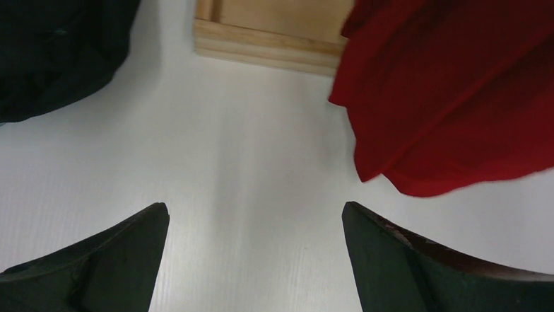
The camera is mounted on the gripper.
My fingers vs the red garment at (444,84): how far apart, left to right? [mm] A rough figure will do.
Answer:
Right by 121mm.
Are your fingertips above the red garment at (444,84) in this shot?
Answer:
No.
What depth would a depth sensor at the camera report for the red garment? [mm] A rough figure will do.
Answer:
194mm.
